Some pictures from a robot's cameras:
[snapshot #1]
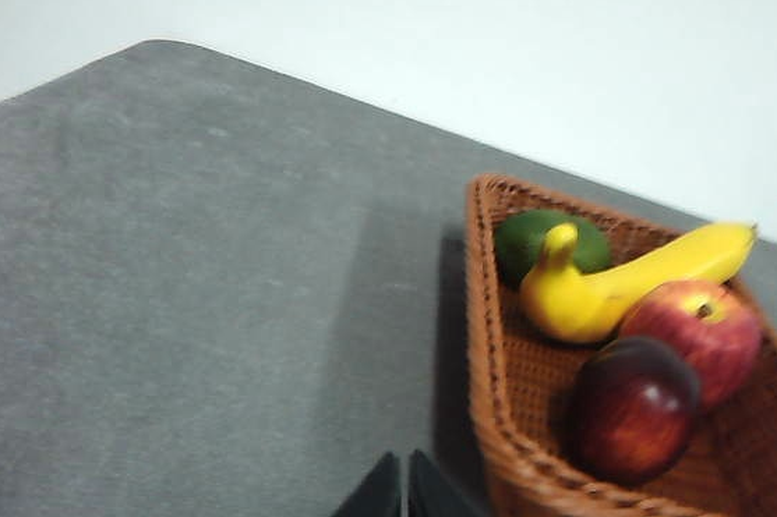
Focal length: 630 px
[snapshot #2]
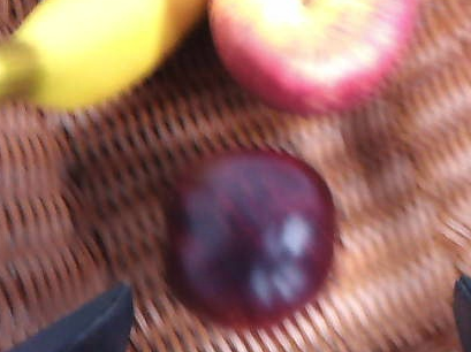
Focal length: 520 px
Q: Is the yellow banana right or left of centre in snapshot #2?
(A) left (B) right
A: A
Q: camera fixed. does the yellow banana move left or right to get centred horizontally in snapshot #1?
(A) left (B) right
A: A
